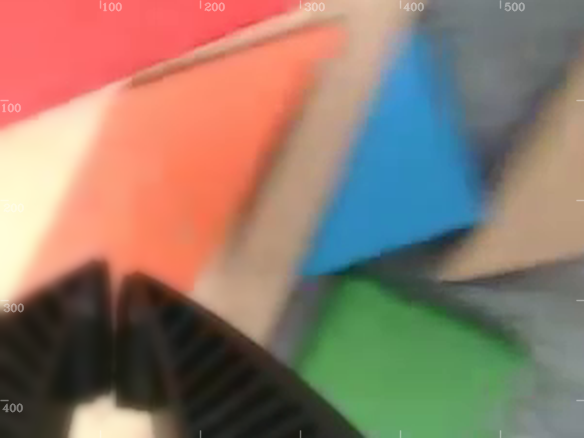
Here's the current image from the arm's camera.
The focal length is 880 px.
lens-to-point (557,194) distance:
15.0 centimetres
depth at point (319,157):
14.1 centimetres
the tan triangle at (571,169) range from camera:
14.9 centimetres
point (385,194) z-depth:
14.6 centimetres
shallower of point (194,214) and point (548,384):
point (194,214)
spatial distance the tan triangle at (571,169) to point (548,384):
4.1 centimetres
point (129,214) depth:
14.0 centimetres
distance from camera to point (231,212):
14.2 centimetres
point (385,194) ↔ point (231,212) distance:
2.5 centimetres
